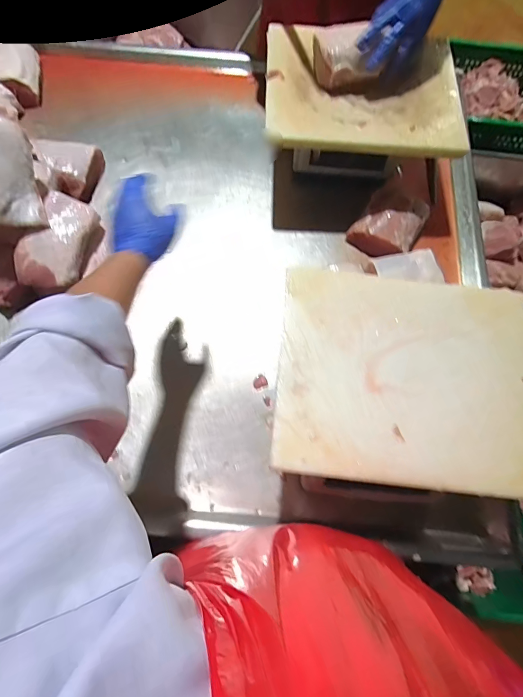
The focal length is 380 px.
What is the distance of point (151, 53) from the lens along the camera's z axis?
3.469 feet

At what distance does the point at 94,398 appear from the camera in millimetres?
302

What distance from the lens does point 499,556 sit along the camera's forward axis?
58.2 centimetres

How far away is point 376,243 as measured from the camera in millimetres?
770

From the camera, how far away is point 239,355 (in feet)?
2.378

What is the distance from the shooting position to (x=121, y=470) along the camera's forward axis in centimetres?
66.2

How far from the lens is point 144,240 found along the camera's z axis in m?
0.489

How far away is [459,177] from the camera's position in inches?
34.37

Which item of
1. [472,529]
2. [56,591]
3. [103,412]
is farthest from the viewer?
[472,529]

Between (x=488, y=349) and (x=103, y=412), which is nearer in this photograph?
(x=103, y=412)

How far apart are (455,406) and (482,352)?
3.65 inches

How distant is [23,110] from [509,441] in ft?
4.024

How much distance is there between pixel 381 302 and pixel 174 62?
38.37 inches

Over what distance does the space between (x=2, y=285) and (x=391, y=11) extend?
840 mm

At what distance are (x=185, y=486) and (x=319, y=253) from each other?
1.748 feet

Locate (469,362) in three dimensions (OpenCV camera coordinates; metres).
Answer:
(0.295, 0.021, 0.537)

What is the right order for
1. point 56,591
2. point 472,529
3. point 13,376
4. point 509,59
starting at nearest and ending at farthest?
point 56,591 → point 13,376 → point 472,529 → point 509,59

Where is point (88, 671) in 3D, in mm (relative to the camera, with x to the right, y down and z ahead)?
(-61, 114, 134)

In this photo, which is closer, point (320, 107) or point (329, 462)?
point (329, 462)

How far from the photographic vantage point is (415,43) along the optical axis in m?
0.688

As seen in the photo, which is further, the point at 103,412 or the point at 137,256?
the point at 137,256

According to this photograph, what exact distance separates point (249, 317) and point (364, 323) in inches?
10.53

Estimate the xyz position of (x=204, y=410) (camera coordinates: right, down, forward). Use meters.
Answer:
(-0.102, 0.111, 0.679)
